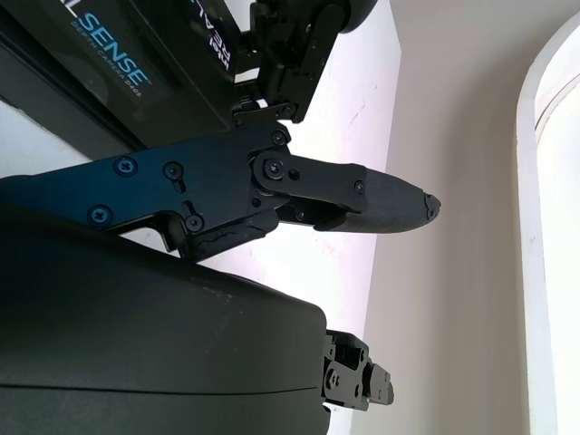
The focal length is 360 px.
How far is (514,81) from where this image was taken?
797 millimetres

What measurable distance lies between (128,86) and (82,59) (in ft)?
0.062

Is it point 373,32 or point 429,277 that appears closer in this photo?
point 373,32

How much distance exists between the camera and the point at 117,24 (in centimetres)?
13.4

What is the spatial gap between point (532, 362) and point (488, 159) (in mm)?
433

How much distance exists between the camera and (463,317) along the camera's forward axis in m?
0.707

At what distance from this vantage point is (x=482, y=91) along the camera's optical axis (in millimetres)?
821

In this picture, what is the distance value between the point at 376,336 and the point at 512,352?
255mm

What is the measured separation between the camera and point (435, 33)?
91.7 cm

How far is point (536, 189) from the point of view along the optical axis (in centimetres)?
58.5

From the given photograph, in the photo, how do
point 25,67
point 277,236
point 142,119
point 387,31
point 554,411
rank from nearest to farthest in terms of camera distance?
point 25,67
point 142,119
point 277,236
point 554,411
point 387,31

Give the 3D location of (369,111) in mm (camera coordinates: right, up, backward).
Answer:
(114, 171, -565)

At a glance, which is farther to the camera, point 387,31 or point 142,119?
point 387,31

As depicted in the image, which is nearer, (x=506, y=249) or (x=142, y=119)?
(x=142, y=119)

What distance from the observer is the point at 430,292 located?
74.7 cm

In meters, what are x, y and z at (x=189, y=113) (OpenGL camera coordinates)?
(-0.052, 0.050, -0.171)

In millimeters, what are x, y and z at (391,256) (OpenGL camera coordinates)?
(212, -87, -803)

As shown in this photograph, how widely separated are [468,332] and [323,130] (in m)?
0.519

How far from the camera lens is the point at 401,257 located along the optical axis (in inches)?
31.18

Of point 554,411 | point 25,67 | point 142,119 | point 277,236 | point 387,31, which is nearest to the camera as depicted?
point 25,67

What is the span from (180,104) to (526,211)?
0.599 meters

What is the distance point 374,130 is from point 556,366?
0.520 metres

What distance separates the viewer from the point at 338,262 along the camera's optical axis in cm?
52.8
